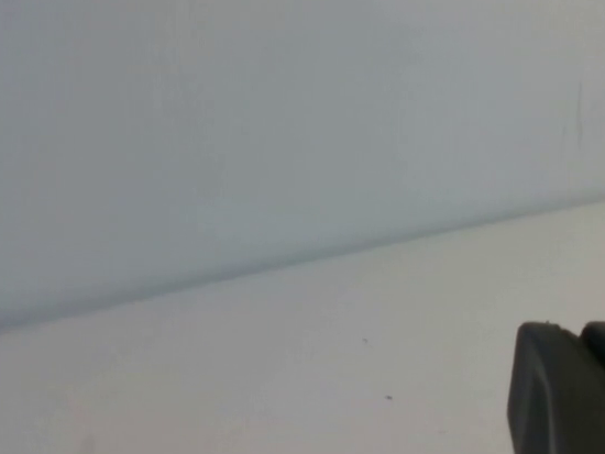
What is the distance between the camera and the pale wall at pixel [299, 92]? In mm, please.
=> About 573 mm
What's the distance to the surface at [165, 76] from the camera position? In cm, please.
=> About 54.6 cm
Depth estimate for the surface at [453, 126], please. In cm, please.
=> About 61.1 cm
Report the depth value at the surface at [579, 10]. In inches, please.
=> About 22.9 in
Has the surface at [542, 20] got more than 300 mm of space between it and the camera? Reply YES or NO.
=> YES
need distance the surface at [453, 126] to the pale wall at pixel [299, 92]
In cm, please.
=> About 14.9 cm
